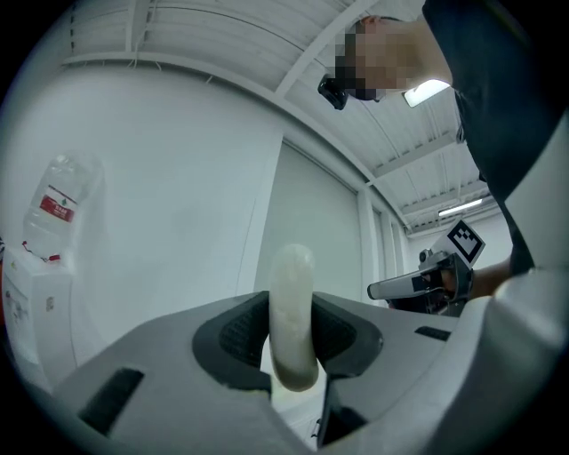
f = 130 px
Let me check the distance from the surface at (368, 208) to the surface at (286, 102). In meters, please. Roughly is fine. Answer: 1.74 metres
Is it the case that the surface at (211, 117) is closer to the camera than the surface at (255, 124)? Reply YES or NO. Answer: YES
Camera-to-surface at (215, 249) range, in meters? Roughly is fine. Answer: 0.65 metres
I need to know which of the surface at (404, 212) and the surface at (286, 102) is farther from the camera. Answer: the surface at (404, 212)
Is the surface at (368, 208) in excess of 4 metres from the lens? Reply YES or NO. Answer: NO
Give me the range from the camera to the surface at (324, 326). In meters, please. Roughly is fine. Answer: 0.08 metres
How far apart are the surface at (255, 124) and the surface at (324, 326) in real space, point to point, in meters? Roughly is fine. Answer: 1.42 metres
